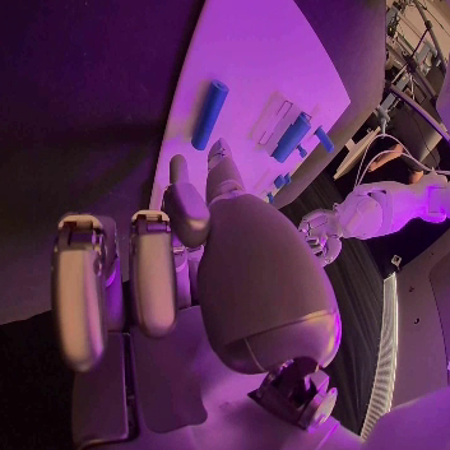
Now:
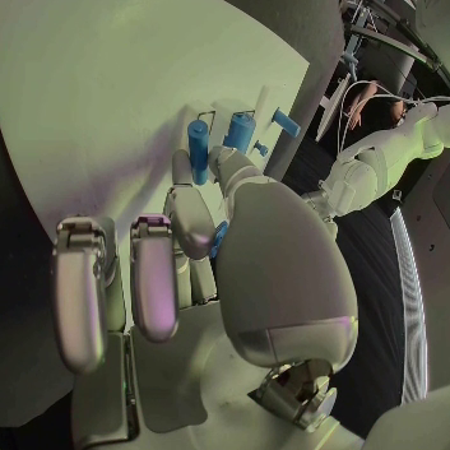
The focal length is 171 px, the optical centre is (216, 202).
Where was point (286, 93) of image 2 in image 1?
[328, 117]
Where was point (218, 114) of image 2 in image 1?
[293, 105]
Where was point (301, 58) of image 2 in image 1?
[346, 94]
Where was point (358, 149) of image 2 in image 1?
[372, 188]
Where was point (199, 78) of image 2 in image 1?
[289, 77]
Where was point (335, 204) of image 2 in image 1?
[344, 224]
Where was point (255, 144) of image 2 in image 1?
[298, 146]
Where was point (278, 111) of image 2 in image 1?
[320, 128]
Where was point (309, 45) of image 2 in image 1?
[354, 87]
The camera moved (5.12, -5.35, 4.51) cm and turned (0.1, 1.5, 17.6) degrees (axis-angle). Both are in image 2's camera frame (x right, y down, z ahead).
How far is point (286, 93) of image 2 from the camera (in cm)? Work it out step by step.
In image 1: (328, 117)
Lens distortion: too large to triangulate
Depth by eye ≈ 24.3 cm
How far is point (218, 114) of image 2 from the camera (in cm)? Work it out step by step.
In image 1: (293, 105)
Lens distortion: too large to triangulate
Depth by eye ≈ 13.2 cm
